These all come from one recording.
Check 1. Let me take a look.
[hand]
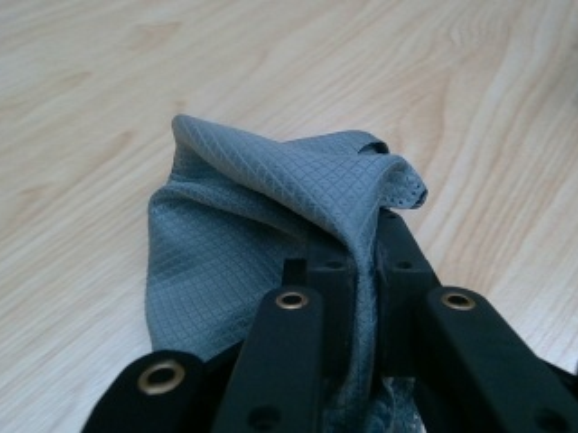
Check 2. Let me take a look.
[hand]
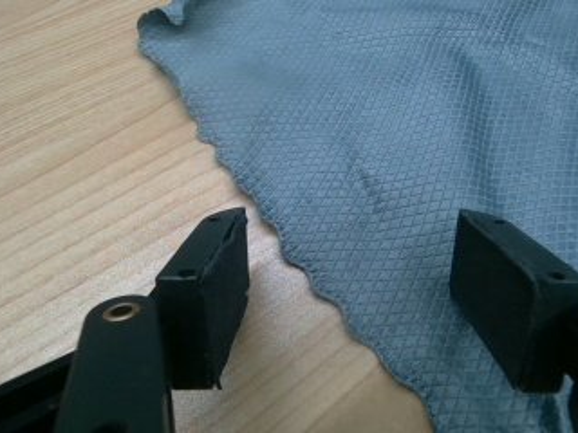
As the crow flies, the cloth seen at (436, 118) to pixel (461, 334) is 7.9 centimeters.
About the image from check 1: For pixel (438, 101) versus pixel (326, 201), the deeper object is pixel (438, 101).
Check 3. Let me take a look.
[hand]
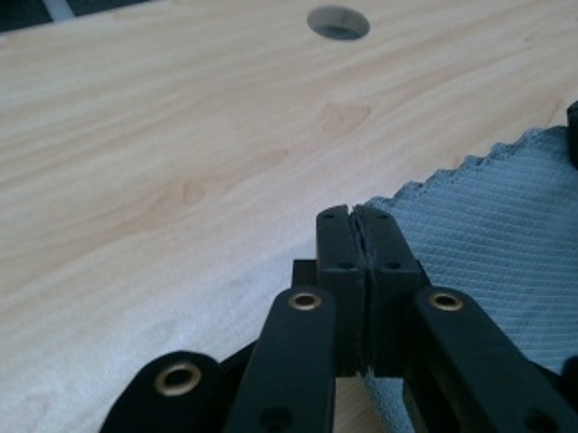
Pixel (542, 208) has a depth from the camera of 12.3 centimeters.
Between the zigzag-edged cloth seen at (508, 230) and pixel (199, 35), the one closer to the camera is the zigzag-edged cloth seen at (508, 230).
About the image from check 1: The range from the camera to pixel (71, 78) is 22.9 centimeters.
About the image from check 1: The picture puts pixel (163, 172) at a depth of 19.2 centimeters.
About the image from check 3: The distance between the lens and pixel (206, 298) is 17.5 centimeters.
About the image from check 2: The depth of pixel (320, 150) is 13.2 centimeters.
